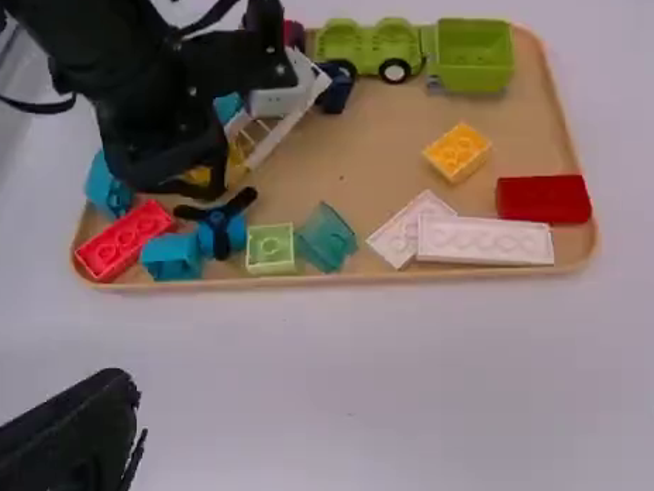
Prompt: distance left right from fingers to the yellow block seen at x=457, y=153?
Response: 4.4 centimeters to the right

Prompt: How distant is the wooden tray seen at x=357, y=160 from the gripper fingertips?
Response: around 36.5 centimeters

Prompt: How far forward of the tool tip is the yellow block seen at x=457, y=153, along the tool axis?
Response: around 33.5 centimeters

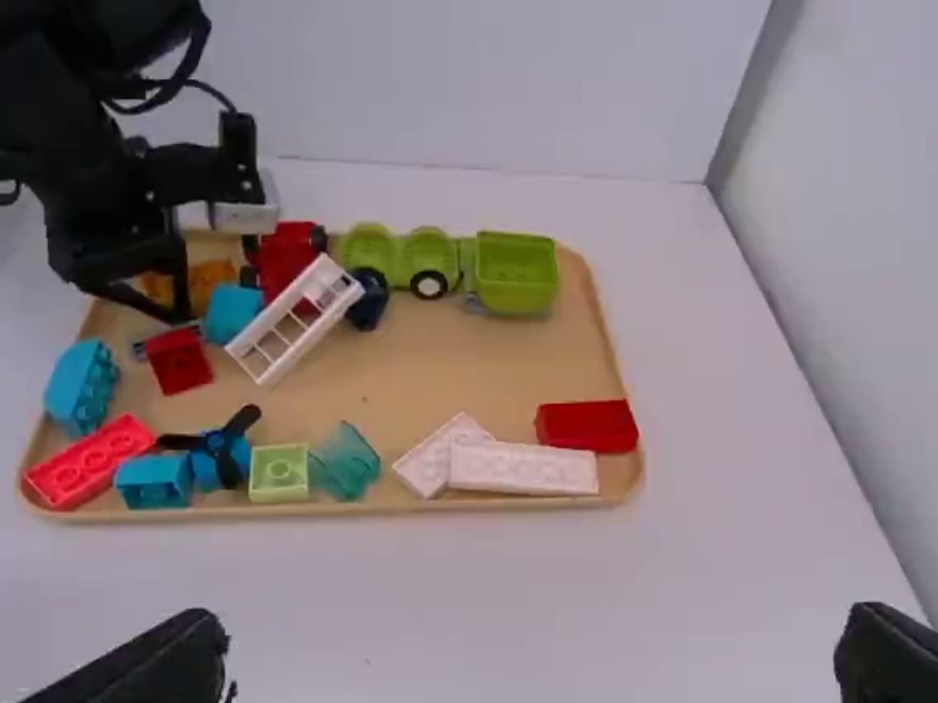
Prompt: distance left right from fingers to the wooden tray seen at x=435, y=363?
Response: 7.4 centimeters to the left

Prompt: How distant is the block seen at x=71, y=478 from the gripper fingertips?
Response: around 38.5 centimeters

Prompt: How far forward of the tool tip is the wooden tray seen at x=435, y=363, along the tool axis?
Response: around 38.0 centimeters

